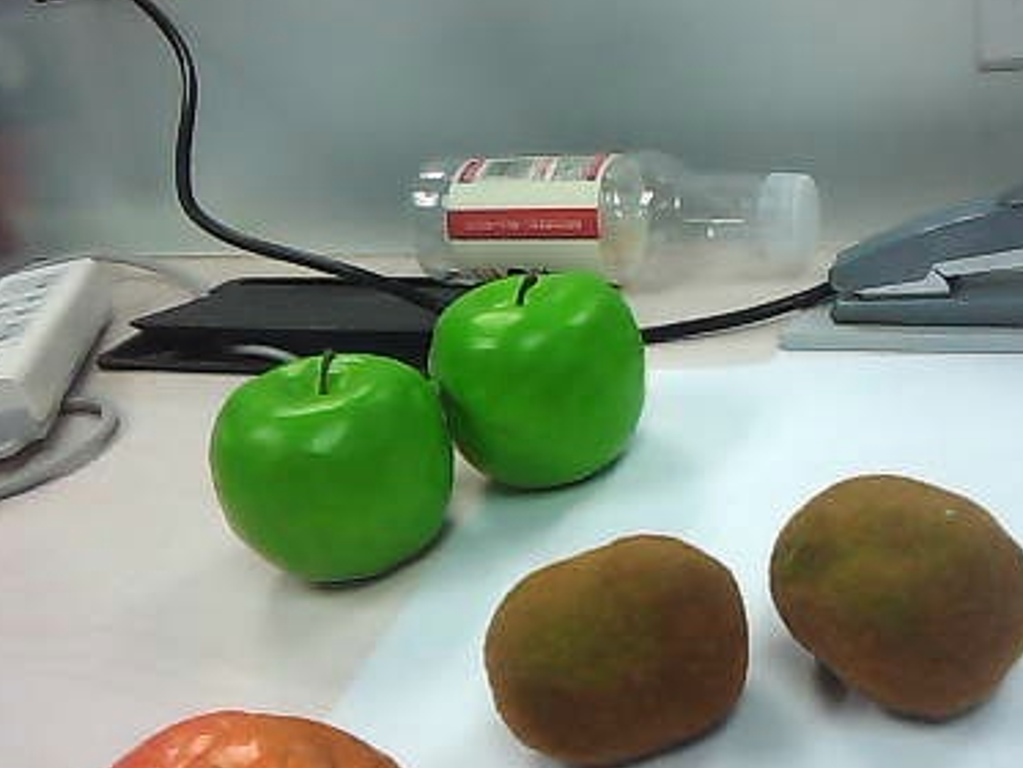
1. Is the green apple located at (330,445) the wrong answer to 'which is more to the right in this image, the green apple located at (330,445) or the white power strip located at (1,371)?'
no
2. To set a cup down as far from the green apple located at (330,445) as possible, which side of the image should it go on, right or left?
right
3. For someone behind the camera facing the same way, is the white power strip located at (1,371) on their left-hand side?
yes
